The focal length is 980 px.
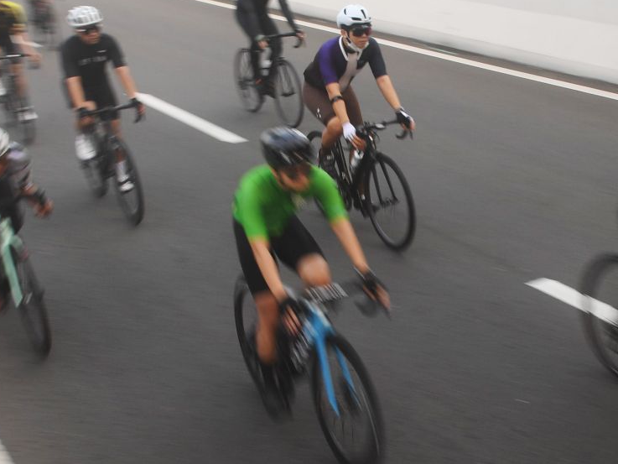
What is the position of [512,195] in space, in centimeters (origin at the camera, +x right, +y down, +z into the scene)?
(185, -33, 892)

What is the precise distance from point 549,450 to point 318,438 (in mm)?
1253

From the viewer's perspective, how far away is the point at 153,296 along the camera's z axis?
7490 millimetres

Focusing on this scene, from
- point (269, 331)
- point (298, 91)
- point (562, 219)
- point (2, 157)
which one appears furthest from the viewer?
point (298, 91)

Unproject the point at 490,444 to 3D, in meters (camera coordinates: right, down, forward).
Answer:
(0.97, 1.13, 5.25)

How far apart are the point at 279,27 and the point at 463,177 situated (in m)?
8.38

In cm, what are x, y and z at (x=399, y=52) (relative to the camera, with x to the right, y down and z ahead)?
(137, -271, 1480)

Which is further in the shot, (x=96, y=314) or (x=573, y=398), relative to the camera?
(x=96, y=314)

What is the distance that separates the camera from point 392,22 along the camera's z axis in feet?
52.9

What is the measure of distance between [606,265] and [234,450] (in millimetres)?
2442

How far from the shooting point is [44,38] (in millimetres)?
18411

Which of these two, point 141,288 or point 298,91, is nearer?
point 141,288

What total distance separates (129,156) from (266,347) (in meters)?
3.83

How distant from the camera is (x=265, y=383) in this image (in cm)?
567

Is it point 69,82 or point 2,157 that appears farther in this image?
point 69,82

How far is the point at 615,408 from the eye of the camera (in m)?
5.47

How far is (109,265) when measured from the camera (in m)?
8.16

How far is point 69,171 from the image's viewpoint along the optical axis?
10787 millimetres

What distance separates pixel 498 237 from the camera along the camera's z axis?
317 inches

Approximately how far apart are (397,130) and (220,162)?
2080mm

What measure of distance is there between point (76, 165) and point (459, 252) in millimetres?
4998

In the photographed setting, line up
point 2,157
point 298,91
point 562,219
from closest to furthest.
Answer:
point 2,157, point 562,219, point 298,91

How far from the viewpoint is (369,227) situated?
8.56m
